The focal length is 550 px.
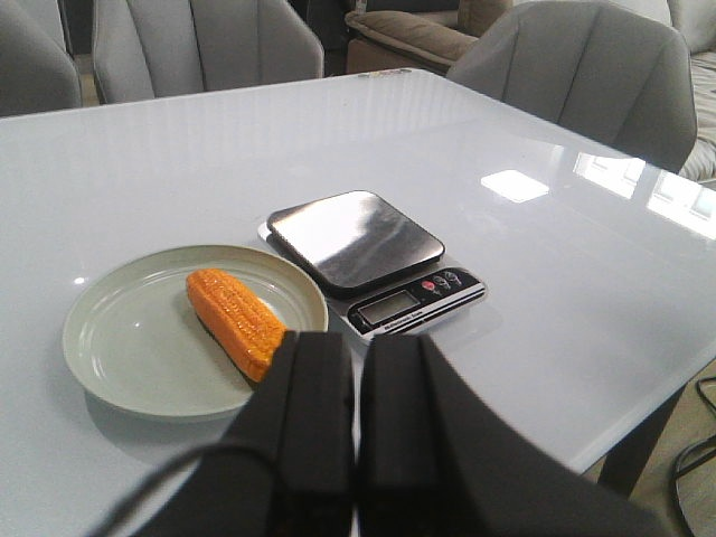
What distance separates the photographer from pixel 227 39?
1.21 meters

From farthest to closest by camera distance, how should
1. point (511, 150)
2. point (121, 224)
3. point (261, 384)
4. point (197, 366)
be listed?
point (511, 150), point (121, 224), point (197, 366), point (261, 384)

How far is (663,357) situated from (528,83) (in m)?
0.79

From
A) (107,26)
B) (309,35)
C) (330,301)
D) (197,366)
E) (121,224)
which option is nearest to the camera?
(197,366)

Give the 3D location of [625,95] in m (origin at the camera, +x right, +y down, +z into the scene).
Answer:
(0.517, -0.287, 1.071)

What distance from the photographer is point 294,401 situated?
87mm

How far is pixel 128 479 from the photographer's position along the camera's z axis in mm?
345

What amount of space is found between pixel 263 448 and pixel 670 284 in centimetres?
61.8

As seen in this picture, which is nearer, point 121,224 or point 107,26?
point 121,224

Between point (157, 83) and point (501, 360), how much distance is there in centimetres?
97.2

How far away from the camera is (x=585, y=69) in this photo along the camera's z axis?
109.9cm

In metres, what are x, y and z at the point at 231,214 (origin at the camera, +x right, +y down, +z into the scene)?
(-0.146, -0.033, 0.624)

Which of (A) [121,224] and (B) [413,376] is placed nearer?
(B) [413,376]

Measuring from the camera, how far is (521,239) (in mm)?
635

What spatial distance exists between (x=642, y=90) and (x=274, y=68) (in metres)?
0.76

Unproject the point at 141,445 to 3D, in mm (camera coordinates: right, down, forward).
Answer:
(-143, 133, 365)

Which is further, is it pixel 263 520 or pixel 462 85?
pixel 462 85

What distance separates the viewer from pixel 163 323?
453 mm

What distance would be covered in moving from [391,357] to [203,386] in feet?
1.09

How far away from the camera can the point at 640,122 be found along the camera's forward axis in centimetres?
107.0

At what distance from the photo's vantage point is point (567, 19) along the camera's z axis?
1075 millimetres

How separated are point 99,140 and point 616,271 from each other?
2.211 feet

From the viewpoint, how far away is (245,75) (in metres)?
1.25
